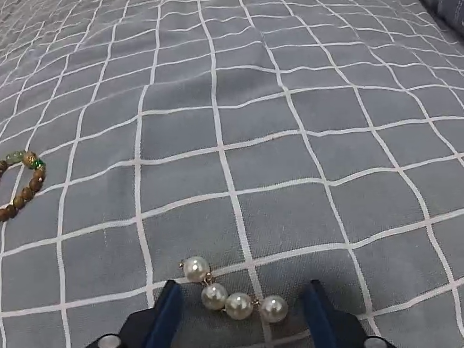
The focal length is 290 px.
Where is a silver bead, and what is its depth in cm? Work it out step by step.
Location: (274, 308)
Edge pixels: (259, 312), (288, 305)
Size in the image = √((288 - 259)² + (312 - 305)²) = 30 px
Physical size ≈ 1.3 cm
Depth = focal length × physical size / size in the image = 290 × 1.3 / 30 = 12.6 cm
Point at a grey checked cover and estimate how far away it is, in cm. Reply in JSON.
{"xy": [215, 81], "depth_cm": 18.9}
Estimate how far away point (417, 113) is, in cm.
17.3
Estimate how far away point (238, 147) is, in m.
0.161
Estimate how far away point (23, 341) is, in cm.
11.0
